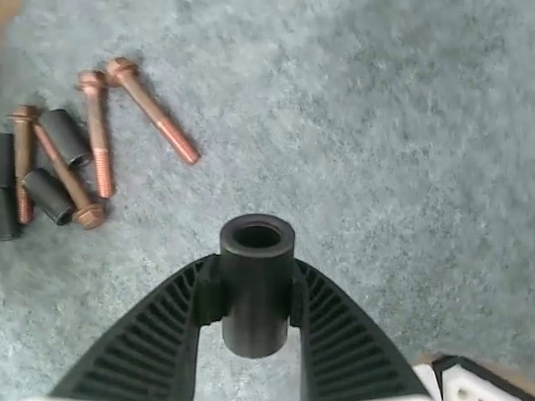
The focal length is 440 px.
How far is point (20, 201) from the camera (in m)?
0.286
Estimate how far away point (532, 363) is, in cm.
22.6
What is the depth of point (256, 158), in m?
0.256
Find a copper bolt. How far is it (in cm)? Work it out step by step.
Pixel: (92, 84)
Opposite edges: (90, 71), (98, 190)
Size in pixels = √((98 - 90)² + (190 - 71)²) = 119 px
Real size ≈ 7.1 cm
Depth = focal length · real size / size in pixels = 440 · 7.1 / 119 = 26.3 cm
